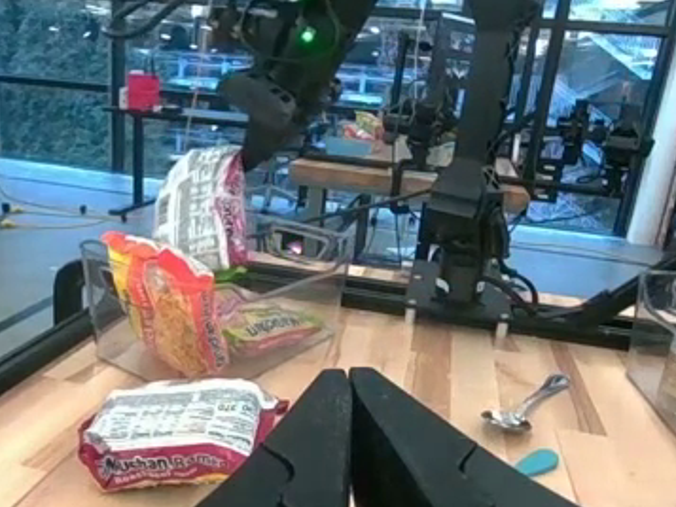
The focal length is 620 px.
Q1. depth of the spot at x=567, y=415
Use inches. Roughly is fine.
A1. 22 in.

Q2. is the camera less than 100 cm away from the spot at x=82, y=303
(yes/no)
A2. Yes.

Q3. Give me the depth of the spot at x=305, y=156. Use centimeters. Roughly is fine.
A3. 216 cm.

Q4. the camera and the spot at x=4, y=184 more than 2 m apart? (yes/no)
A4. Yes.

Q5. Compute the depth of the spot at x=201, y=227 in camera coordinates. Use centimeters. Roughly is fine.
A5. 53 cm.

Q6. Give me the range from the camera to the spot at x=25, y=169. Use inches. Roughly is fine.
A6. 191 in.

